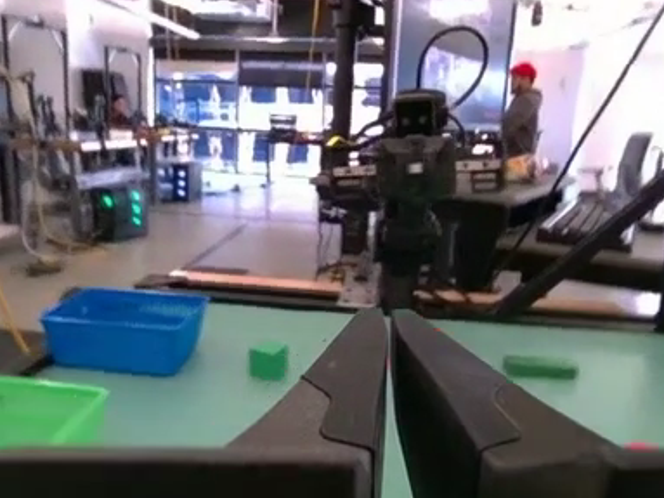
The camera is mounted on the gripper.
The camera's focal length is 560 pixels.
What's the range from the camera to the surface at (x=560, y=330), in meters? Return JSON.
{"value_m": 0.7}
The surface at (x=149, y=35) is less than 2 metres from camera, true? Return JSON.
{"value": false}
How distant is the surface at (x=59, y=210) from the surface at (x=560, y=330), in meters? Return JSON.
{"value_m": 4.7}
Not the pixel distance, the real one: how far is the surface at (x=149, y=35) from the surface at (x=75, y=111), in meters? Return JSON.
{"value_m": 1.0}
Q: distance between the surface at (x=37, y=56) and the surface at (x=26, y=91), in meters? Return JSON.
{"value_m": 0.5}
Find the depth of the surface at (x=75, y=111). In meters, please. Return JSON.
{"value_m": 4.5}
